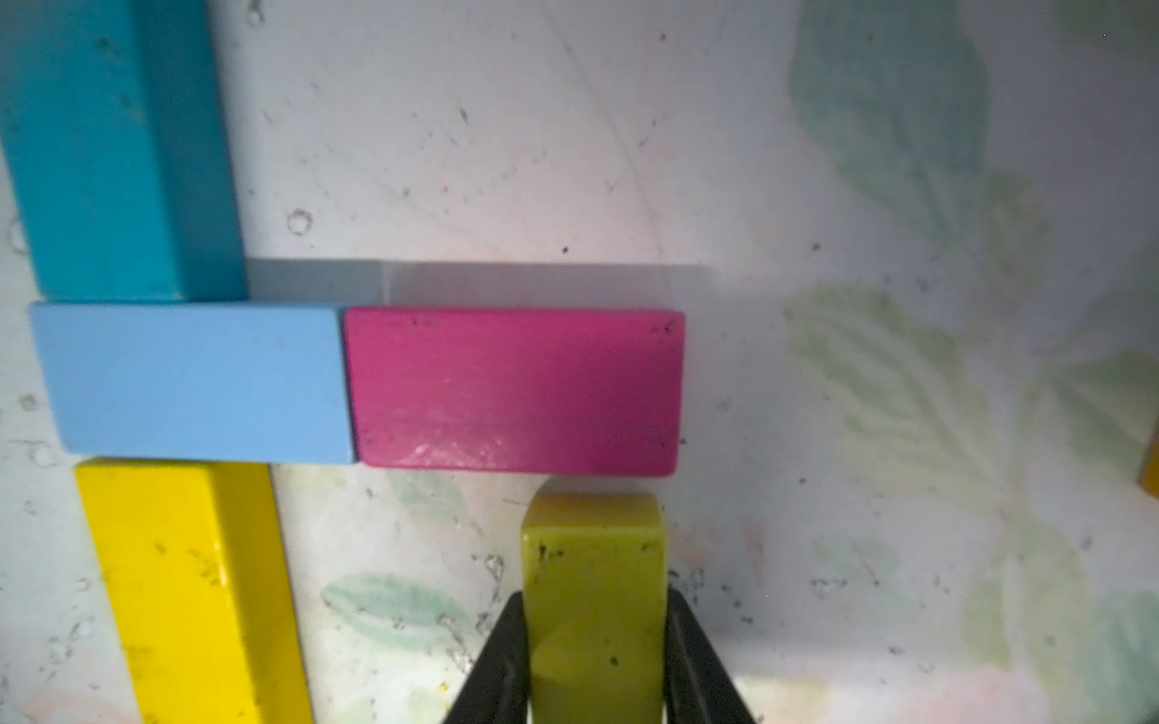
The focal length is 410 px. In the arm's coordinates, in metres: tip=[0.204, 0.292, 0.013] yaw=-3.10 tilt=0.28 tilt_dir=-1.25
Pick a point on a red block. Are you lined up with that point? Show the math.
Red block: at (517, 390)
Spot straight below the gripper: (600, 603)
Gap right in the picture ≈ -0.015 m
Gap up in the picture ≈ 0.051 m
Picture right, in the arm's axes = (cos(yaw), sin(yaw)) = (cos(-3.10), sin(-3.10)) = (-0.999, -0.042)
Picture up, in the arm's axes = (-sin(yaw), cos(yaw)) = (0.042, -0.999)
Move = gap right * picture right + gap up * picture up = -0.015 * (-0.999, -0.042) + 0.051 * (0.042, -0.999) = (0.017, -0.050) m
Goal = tip + move = (0.204, 0.292) + (0.017, -0.050) = (0.221, 0.242) m
Distance to move = sqrt(0.017^2 + (-0.050)^2) = 0.053 m
Lined up (within 0.02 m)? 0.053 >= 0.02, so no
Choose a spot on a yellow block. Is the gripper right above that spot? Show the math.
Yellow block: at (183, 521)
Spot straight below the gripper: (600, 603)
Gap right in the picture ≈ -0.084 m
Gap up in the picture ≈ 0.024 m
Picture right, in the arm's axes = (cos(yaw), sin(yaw)) = (cos(-3.10), sin(-3.10)) = (-0.999, -0.042)
Picture up, in the arm's axes = (-sin(yaw), cos(yaw)) = (0.042, -0.999)
Move = gap right * picture right + gap up * picture up = -0.084 * (-0.999, -0.042) + 0.024 * (0.042, -0.999) = (0.085, -0.020) m
Goal = tip + move = (0.204, 0.292) + (0.085, -0.020) = (0.289, 0.272) m
Distance to move = sqrt(0.085^2 + (-0.020)^2) = 0.087 m
Lined up (within 0.02 m)? 0.087 >= 0.02, so no
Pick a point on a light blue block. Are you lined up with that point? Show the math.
Light blue block: at (171, 381)
Spot straight below the gripper: (600, 603)
Gap right in the picture ≈ -0.079 m
Gap up in the picture ≈ 0.051 m
Picture right, in the arm's axes = (cos(yaw), sin(yaw)) = (cos(-3.10), sin(-3.10)) = (-0.999, -0.042)
Picture up, in the arm's axes = (-sin(yaw), cos(yaw)) = (0.042, -0.999)
Move = gap right * picture right + gap up * picture up = -0.079 * (-0.999, -0.042) + 0.051 * (0.042, -0.999) = (0.081, -0.048) m
Goal = tip + move = (0.204, 0.292) + (0.081, -0.048) = (0.285, 0.244) m
Distance to move = sqrt(0.081^2 + (-0.048)^2) = 0.094 m
Lined up (within 0.02 m)? 0.094 >= 0.02, so no
